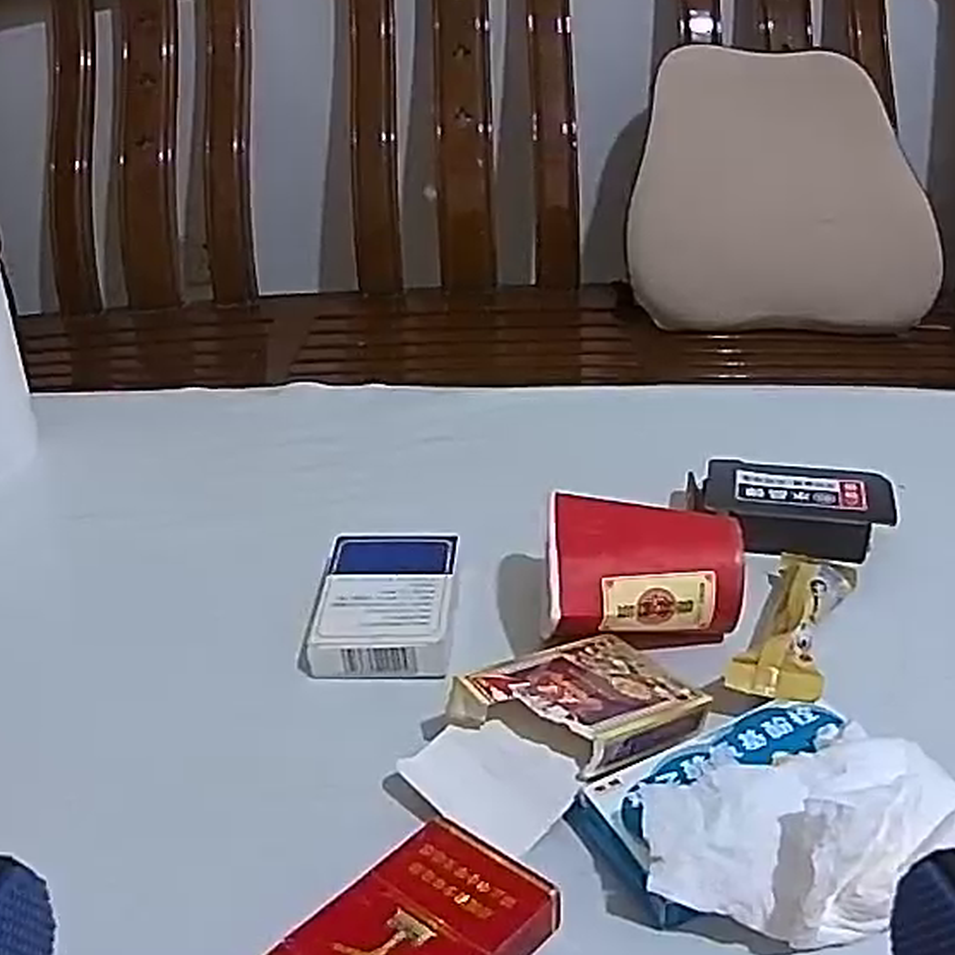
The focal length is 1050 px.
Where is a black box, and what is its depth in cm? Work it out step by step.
Pixel: (796, 510)
Opposite edges: (689, 501), (896, 521)
Span in pixels = sqrt((896 - 689)^2 + (521 - 501)^2) = 208 px
Physical span: about 10.6 cm
Distance from the camera = focal length * physical span / span in pixels = 1050 * 10.6 / 208 = 53.5 cm
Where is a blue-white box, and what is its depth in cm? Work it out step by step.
Pixel: (379, 604)
Opposite edges: (312, 606), (456, 606)
Span in pixels = 456 - 312 = 144 px
Physical span: about 6.6 cm
Distance from the camera = focal length * physical span / span in pixels = 1050 * 6.6 / 144 = 48.1 cm
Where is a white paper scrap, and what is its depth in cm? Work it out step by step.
Pixel: (489, 784)
Opposite edges: (421, 749), (561, 818)
Span in pixels = sqrt((561 - 421)^2 + (818 - 749)^2) = 156 px
Physical span: about 6.1 cm
Distance from the camera = focal length * physical span / span in pixels = 1050 * 6.1 / 156 = 41.1 cm
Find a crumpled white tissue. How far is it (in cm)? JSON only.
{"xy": [796, 834], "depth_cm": 32.2}
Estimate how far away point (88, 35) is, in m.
1.389
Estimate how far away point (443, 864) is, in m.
0.348
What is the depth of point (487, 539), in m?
0.547
